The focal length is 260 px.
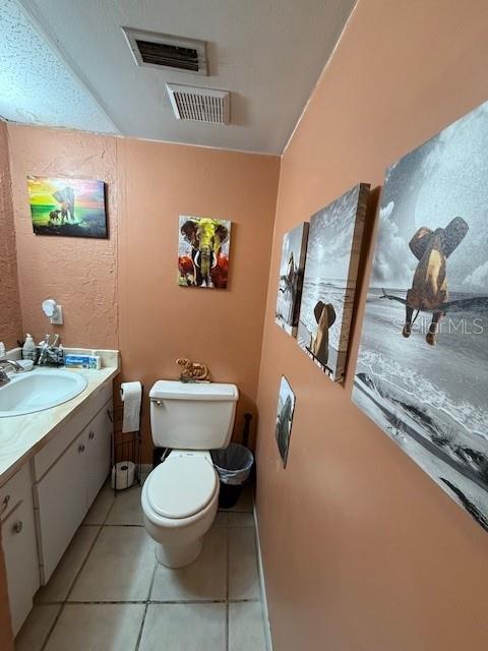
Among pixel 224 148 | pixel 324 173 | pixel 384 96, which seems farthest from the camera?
pixel 224 148

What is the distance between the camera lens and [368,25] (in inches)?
25.2

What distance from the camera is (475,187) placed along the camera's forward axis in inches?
11.8

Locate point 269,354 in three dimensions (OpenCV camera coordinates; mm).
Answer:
(152, 169, 1547)

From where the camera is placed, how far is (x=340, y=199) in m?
0.65

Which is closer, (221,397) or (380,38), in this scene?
(380,38)

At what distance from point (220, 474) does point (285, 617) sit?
2.53ft

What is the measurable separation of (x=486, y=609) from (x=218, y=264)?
1608mm

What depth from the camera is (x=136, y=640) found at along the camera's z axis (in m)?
1.10

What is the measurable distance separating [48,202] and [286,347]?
1.62 metres

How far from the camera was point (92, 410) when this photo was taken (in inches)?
59.4

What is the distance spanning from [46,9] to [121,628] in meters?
2.29

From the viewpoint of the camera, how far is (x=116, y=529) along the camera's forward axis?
1547 mm

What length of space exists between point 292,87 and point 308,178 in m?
0.35

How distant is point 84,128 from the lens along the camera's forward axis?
149 cm

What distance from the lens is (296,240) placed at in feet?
3.39

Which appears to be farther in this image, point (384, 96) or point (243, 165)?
point (243, 165)

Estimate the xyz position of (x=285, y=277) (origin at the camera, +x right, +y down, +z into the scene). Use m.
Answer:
(0.19, -0.22, 1.19)

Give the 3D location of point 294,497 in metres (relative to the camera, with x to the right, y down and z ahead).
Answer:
(0.18, 0.61, 0.94)

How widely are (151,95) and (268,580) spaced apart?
223 cm

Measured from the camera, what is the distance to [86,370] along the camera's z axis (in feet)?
5.52

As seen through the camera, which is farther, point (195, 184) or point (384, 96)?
point (195, 184)

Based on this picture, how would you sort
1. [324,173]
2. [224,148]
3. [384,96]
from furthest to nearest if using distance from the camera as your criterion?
[224,148]
[324,173]
[384,96]
